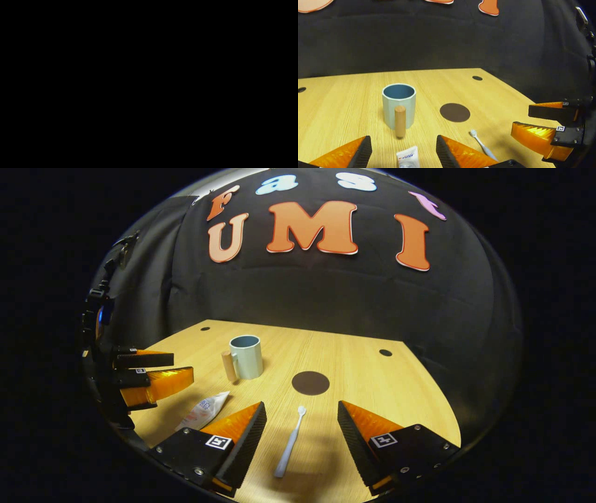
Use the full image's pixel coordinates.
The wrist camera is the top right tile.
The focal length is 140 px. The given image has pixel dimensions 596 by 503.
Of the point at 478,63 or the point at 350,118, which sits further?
the point at 478,63

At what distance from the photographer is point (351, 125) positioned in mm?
249

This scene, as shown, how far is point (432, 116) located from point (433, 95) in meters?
0.117

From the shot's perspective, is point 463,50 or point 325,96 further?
point 463,50

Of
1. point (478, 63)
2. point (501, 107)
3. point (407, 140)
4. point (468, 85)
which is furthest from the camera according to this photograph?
point (478, 63)

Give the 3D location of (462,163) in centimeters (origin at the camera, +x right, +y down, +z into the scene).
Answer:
(1.8, 6.8, 8.8)

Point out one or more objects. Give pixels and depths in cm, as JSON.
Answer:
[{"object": "wooden desk", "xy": [332, 112], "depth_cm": 26.7}, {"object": "pale blue cup", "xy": [398, 101], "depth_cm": 23.7}, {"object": "toothbrush", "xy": [485, 148], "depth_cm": 26.4}]

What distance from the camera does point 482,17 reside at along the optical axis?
26.96 inches

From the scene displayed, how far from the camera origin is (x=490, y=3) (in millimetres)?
657

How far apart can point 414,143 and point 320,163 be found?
22.1cm

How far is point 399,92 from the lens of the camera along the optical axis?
0.288 metres

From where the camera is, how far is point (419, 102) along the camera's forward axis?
0.404 meters

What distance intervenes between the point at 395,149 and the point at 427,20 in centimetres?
61.1

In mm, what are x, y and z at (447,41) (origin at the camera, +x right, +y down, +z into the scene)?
(11, -251, 681)

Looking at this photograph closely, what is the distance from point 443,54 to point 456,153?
25.80 inches

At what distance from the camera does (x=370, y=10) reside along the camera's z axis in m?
0.443

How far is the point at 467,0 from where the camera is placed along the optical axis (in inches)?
23.32

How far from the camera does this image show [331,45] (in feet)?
1.423
